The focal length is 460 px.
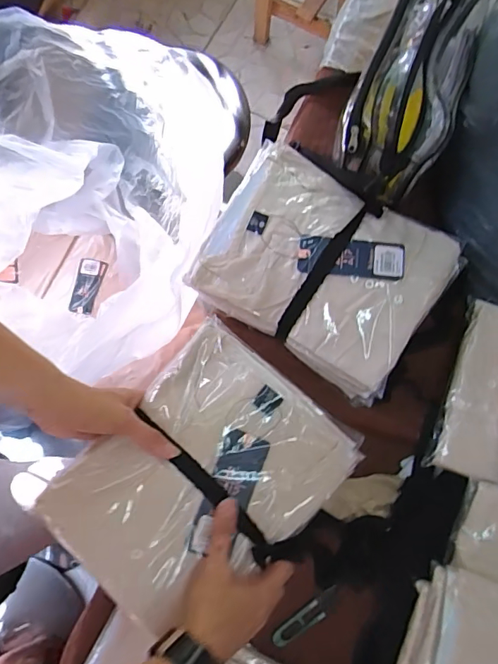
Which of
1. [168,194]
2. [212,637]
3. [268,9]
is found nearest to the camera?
[212,637]

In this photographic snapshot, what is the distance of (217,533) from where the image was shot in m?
0.419

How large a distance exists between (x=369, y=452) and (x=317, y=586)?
0.582ft

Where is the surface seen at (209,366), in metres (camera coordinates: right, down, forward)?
(-0.042, 0.038, 0.493)

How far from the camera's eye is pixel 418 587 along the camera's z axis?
0.517 m

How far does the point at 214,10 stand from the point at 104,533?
5.558 ft

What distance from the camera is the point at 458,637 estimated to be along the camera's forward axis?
18.07 inches

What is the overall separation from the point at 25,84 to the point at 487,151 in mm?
649

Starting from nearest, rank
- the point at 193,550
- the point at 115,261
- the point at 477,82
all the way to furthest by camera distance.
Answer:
the point at 193,550 → the point at 477,82 → the point at 115,261

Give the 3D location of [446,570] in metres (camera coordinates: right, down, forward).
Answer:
(0.213, 0.257, 0.494)

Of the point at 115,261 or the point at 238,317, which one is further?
the point at 115,261

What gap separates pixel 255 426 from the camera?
46.6 centimetres

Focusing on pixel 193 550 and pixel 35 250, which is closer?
pixel 193 550

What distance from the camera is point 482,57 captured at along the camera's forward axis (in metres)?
0.510

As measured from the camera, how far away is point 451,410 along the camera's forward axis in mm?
539

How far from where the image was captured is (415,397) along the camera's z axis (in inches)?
23.05

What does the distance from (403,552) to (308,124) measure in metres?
0.592

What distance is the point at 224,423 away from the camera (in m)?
0.464

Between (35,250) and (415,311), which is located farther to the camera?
(35,250)

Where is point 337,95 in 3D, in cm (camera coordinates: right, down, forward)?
(12.7, -33.9, 65.6)

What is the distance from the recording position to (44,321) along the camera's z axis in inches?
27.44

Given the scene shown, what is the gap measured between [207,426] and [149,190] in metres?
0.540

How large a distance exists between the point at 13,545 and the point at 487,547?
550 mm
